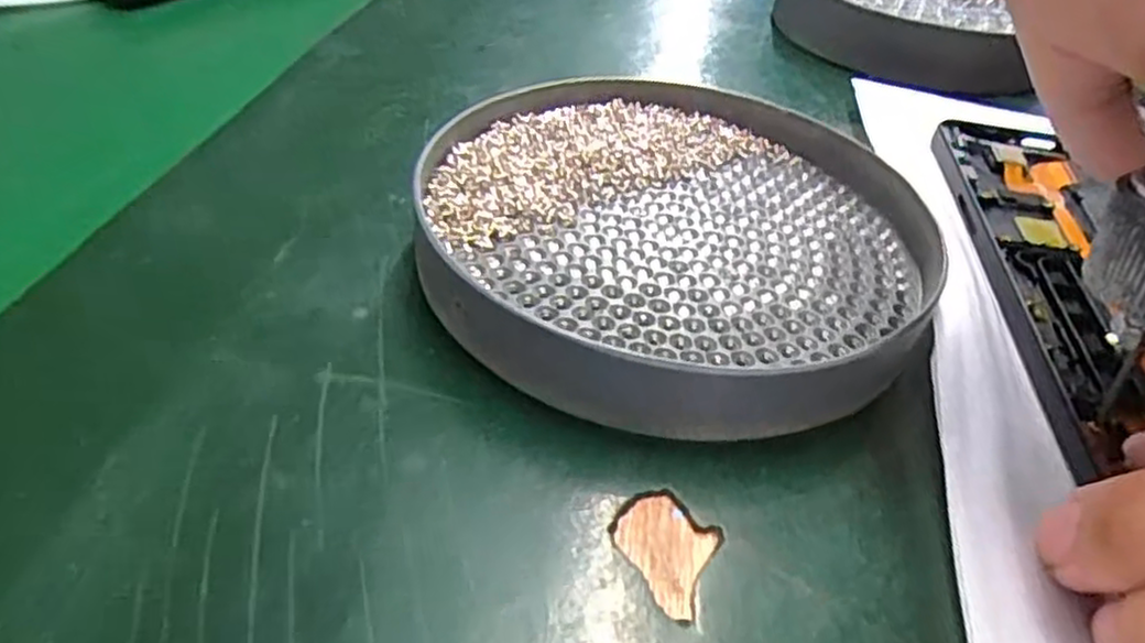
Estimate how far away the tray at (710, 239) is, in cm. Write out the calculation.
Edge pixels: (415, 259), (946, 259)
Physical size ~ 12.2 cm
Apparent size = 946 - 415 = 531 px
Focal length ~ 780 px
Depth = focal length * physical size / apparent size = 780 * 12.2 / 531 = 17.9 cm
